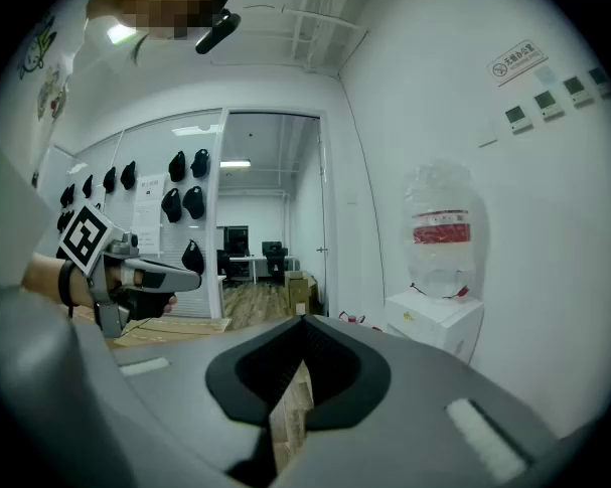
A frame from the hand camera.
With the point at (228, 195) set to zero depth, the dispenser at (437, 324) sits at -13 feet.
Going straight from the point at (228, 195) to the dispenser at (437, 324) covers 17 feet.
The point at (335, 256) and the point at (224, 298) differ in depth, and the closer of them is the point at (335, 256).
